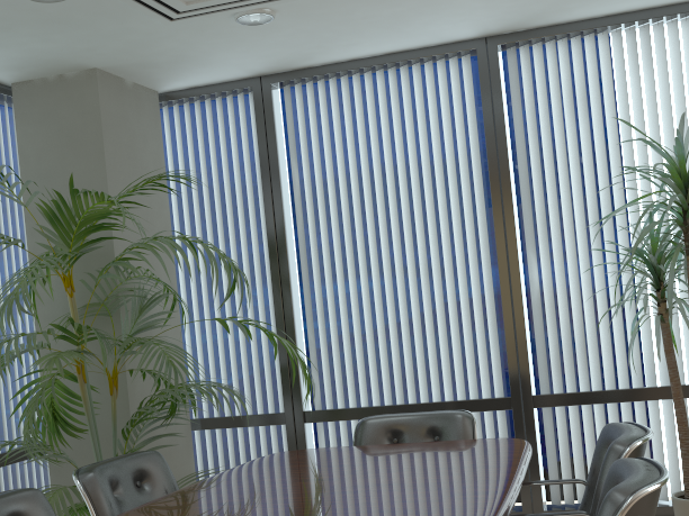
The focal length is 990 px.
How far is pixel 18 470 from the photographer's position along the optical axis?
612cm

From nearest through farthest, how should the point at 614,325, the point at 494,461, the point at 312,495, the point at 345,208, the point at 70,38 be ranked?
the point at 312,495 < the point at 494,461 < the point at 70,38 < the point at 614,325 < the point at 345,208

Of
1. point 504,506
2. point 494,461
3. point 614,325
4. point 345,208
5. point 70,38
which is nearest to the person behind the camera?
point 504,506

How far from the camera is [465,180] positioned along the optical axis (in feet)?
21.0

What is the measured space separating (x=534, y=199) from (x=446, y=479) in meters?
2.98

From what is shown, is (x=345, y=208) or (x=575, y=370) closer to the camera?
(x=575, y=370)

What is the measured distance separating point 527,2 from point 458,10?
0.38m

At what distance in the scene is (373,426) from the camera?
16.8 ft

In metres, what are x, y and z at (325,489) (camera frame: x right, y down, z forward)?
(-0.07, 0.88, 3.74)

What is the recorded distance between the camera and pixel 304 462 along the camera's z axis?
4.49m

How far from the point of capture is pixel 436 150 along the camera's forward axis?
6.45 m

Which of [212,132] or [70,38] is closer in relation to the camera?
[70,38]

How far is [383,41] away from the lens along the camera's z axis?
6.13 metres

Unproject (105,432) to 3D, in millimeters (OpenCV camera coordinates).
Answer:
(-1461, 1067, 6036)

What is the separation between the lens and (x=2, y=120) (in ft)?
21.3

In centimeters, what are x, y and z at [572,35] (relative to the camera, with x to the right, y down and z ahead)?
(141, -137, 618)

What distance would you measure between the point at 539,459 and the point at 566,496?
0.96ft

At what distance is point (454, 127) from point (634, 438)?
128 inches

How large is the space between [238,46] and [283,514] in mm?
3376

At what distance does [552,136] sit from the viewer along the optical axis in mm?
6281

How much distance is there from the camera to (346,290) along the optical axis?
6652mm

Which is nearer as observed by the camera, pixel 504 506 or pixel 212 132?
pixel 504 506

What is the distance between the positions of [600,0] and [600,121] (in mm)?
765
